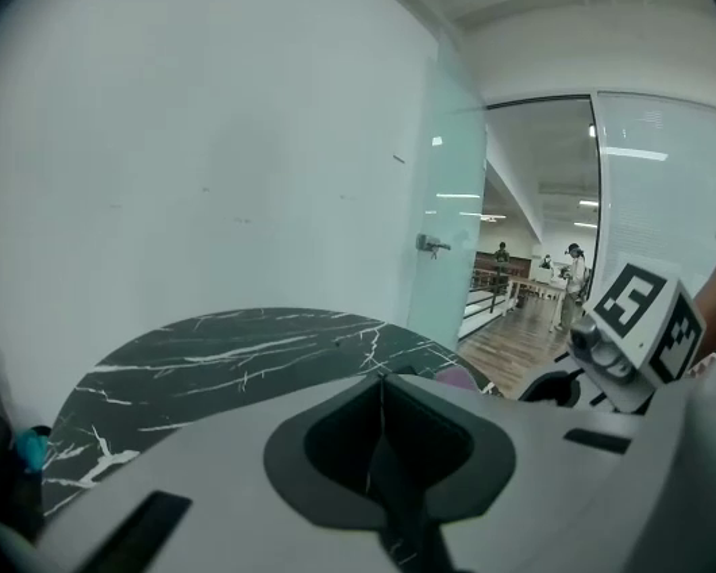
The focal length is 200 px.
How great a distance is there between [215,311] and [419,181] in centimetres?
109.9

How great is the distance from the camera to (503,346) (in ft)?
7.26

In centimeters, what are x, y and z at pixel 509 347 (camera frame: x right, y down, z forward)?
(196.4, 83.3, 219.1)

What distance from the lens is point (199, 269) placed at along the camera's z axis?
546 mm

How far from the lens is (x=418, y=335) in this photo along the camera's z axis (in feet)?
1.95

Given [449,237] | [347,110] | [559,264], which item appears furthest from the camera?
[559,264]

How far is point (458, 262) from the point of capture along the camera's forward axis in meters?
1.41

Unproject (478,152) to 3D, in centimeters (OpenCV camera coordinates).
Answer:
(96.5, -110.4, 129.5)

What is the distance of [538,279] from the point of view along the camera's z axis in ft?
11.05

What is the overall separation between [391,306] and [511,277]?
3648 mm

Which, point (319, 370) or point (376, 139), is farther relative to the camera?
point (376, 139)

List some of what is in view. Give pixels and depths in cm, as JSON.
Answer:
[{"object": "tabletop", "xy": [222, 361], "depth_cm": 36.3}]

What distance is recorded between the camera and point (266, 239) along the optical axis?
2.148ft

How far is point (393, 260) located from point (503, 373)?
174.9cm

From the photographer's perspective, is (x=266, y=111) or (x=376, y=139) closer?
(x=266, y=111)

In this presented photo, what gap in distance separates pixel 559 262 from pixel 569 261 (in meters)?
0.23

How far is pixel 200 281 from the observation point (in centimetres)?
55.3

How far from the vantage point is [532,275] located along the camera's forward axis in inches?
135.03
